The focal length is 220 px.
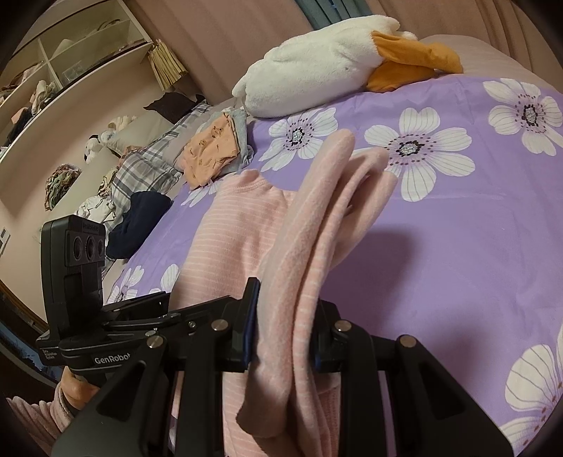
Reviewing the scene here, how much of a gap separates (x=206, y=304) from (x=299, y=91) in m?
0.51

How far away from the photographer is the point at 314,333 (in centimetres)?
8.2

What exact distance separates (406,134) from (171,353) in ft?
1.47

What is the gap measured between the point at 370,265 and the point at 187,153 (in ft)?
2.31

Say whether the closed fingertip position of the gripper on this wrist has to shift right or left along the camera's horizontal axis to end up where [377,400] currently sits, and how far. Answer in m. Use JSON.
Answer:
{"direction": "right", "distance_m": 0.026}

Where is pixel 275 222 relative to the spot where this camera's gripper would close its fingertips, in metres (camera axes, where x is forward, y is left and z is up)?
(0.054, 0.008, 0.043)

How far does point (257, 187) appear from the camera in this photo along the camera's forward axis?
0.21m

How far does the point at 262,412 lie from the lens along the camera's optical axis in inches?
2.74

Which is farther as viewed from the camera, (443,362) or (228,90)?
(228,90)

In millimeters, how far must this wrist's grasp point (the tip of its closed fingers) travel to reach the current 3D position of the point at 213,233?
86

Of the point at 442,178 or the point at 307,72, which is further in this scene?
the point at 307,72

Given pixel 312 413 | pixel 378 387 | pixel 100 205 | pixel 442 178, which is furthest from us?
pixel 100 205

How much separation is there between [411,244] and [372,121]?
0.32 metres

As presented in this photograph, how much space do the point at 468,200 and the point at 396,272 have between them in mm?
138

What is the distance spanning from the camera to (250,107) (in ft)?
1.91

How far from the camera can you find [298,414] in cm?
7.0

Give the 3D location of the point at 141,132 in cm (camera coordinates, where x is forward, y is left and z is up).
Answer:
(108.6, 92.4, 63.7)

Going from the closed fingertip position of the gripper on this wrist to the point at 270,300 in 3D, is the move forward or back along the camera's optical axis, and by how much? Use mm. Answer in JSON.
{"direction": "back", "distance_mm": 41}

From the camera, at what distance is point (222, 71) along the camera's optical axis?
121.3cm

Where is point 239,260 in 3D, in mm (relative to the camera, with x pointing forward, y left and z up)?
(171, 35, -25)

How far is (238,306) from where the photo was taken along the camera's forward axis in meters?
0.10

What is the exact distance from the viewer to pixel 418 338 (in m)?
0.14

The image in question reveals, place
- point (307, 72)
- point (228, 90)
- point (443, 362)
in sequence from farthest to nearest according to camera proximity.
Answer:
point (228, 90) > point (307, 72) > point (443, 362)

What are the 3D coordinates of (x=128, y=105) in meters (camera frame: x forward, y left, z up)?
(1.147, 1.199, 0.965)

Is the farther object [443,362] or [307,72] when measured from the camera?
[307,72]

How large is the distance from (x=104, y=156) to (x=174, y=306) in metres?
1.45

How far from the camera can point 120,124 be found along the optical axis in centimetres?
106.7
